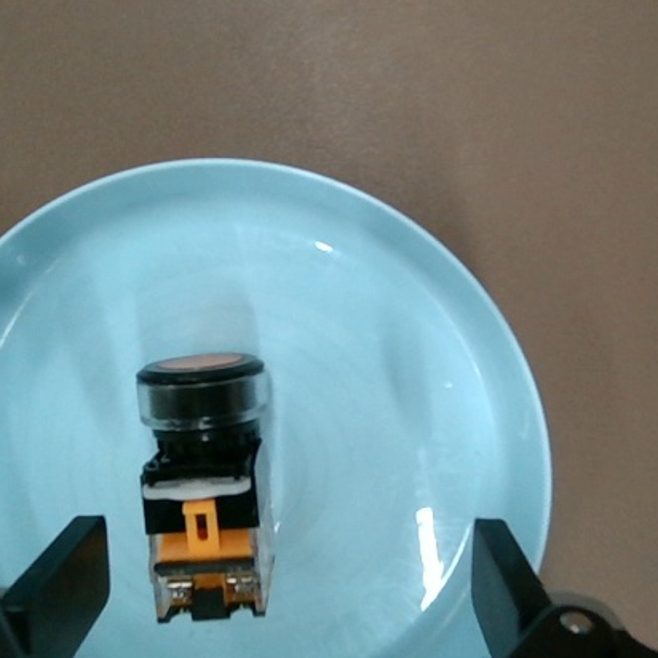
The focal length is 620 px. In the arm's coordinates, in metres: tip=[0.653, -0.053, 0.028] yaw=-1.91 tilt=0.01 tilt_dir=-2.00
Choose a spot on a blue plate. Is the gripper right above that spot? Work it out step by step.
Blue plate: at (7, 358)
Where the gripper would land: (294, 511)
Offset right in the picture ≈ -0.084 m
Offset up in the picture ≈ 0.050 m
Picture right, in the arm's axes = (cos(yaw), sin(yaw)) = (cos(-1.91), sin(-1.91)) = (-0.333, -0.943)
Picture up, in the arm's axes = (-sin(yaw), cos(yaw)) = (0.943, -0.333)
Move = offset right * picture right + offset up * picture up = -0.084 * (-0.333, -0.943) + 0.050 * (0.943, -0.333) = (0.075, 0.063) m
Target = tip + move = (0.653, -0.053) + (0.075, 0.063) = (0.728, 0.010) m
Length of the move = sqrt(0.075^2 + 0.063^2) = 0.098 m
Lined up (within 0.02 m)? 0.098 >= 0.02, so no
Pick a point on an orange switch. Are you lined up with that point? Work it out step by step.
Orange switch: at (203, 486)
Where the gripper would land: (294, 511)
Offset right in the picture ≈ -0.021 m
Offset up in the picture ≈ 0.020 m
Picture right, in the arm's axes = (cos(yaw), sin(yaw)) = (cos(-1.91), sin(-1.91)) = (-0.333, -0.943)
Picture up, in the arm's axes = (-sin(yaw), cos(yaw)) = (0.943, -0.333)
Move = offset right * picture right + offset up * picture up = -0.021 * (-0.333, -0.943) + 0.020 * (0.943, -0.333) = (0.026, 0.013) m
Target = tip + move = (0.653, -0.053) + (0.026, 0.013) = (0.679, -0.040) m
Length of the move = sqrt(0.026^2 + 0.013^2) = 0.029 m
Lined up (within 0.02 m)? 0.029 >= 0.02, so no
